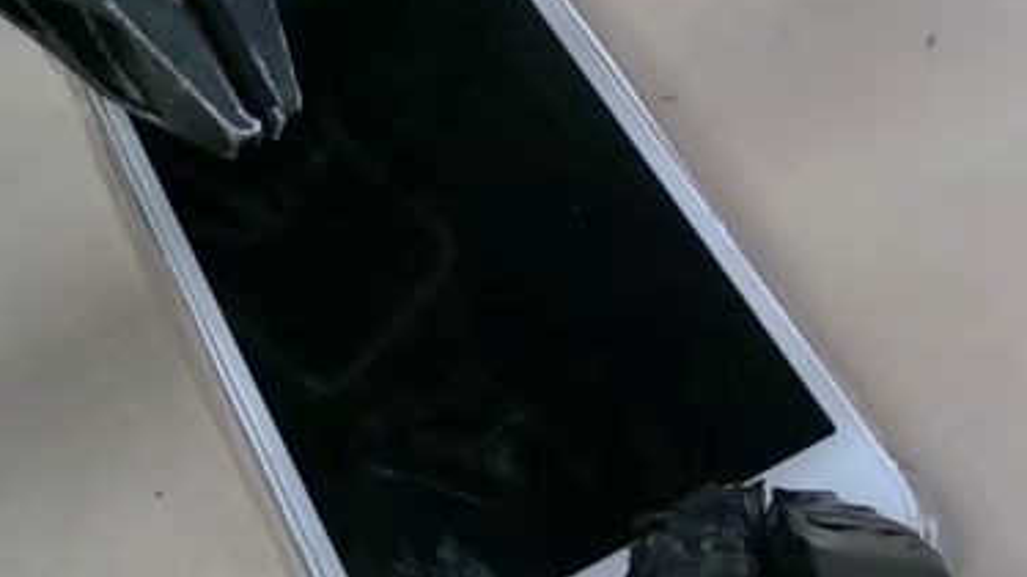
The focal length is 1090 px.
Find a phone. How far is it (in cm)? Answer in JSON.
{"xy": [481, 331], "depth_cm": 11.9}
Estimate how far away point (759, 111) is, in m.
0.14
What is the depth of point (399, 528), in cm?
11.1
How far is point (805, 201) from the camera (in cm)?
13.0
